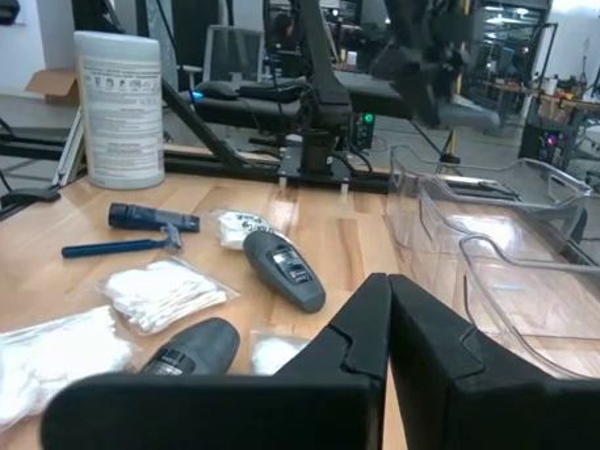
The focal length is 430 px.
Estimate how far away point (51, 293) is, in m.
0.380
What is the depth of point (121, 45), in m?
0.558
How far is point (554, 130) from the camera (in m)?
5.044
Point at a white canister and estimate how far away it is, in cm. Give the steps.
Location: (118, 58)
Edges: (117, 34), (122, 188)
Span in pixels = √((122 - 117)² + (188 - 34)²) = 154 px
Real span ≈ 21.0 cm
Depth = focal length × real span / span in pixels = 430 × 21.0 / 154 = 58.6 cm
